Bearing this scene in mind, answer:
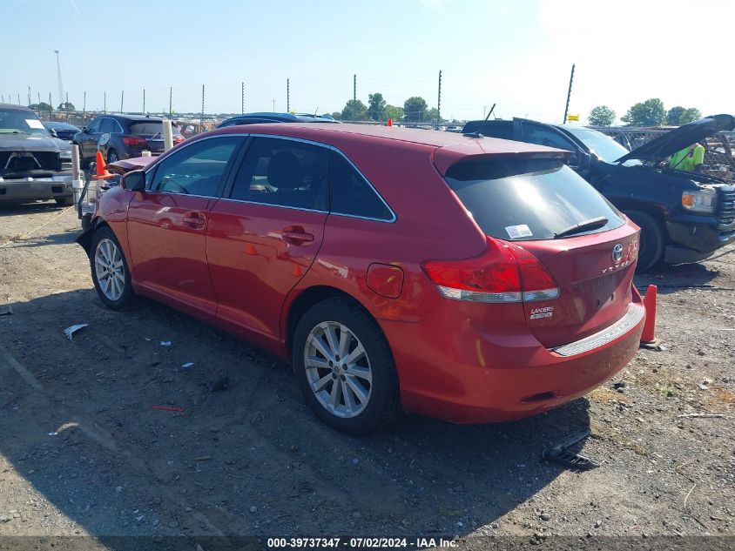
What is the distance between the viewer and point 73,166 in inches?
394

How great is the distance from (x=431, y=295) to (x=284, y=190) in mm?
1442

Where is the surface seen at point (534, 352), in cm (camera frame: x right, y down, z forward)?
(84, 39, 316)

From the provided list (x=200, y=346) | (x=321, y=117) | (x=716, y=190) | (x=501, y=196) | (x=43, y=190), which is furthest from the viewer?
(x=321, y=117)

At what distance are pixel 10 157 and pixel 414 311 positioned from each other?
34.0ft

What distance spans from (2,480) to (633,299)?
3.82 m

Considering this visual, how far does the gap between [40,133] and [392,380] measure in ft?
37.5

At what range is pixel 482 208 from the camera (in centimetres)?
333

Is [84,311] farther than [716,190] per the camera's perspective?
No

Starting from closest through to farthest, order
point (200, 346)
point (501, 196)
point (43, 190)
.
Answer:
point (501, 196), point (200, 346), point (43, 190)

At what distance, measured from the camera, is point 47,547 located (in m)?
2.83

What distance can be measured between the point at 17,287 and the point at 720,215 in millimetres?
8138

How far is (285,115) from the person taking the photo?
12.5 meters

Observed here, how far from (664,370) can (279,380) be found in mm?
2980

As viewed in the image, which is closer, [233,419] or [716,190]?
[233,419]

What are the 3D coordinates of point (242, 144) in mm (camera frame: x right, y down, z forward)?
(-913, -954, 4593)

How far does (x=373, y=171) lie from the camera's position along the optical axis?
3.68 metres

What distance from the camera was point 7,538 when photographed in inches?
113

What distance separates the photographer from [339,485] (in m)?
3.33

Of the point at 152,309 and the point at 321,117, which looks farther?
the point at 321,117

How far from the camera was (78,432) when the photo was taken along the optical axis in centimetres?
378

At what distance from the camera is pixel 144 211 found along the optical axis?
520 cm

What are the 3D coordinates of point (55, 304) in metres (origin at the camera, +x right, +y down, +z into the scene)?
(-3.00, 0.28, 6.05)
